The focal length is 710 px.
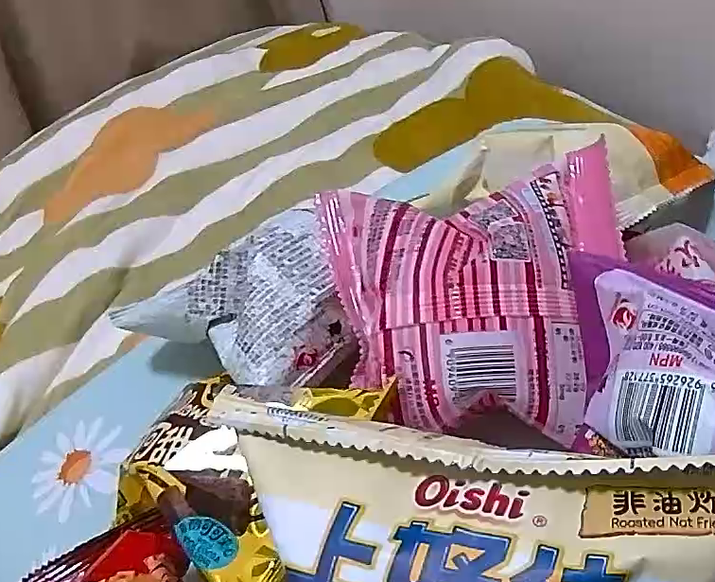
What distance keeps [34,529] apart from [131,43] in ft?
4.077

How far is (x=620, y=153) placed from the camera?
0.284 m

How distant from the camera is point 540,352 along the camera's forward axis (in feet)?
0.678

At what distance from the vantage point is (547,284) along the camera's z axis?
21.3 centimetres

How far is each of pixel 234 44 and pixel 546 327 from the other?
1.204 m

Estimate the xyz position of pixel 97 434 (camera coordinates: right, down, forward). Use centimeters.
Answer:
(-11.8, 5.9, 29.8)

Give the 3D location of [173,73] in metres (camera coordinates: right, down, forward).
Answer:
(-0.316, -0.370, 1.123)

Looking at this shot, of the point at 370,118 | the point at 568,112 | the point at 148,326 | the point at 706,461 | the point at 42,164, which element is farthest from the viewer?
the point at 42,164

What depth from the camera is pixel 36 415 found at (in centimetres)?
60.2

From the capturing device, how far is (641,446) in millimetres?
156

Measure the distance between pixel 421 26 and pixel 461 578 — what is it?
1.269 m

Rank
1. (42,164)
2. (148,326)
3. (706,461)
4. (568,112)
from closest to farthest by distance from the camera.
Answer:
(706,461), (148,326), (568,112), (42,164)

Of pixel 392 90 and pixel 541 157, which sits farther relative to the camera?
pixel 392 90

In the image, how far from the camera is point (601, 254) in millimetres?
218

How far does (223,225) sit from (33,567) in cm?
55.2

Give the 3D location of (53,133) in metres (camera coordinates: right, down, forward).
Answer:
(-0.492, -0.265, 1.041)

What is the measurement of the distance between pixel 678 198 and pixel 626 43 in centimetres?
73.6

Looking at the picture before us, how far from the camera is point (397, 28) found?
4.287ft

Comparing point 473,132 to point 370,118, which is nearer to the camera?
point 473,132

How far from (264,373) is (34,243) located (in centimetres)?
72.2

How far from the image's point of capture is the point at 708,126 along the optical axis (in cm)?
87.2

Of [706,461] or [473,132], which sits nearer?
[706,461]

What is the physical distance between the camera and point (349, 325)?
242 millimetres
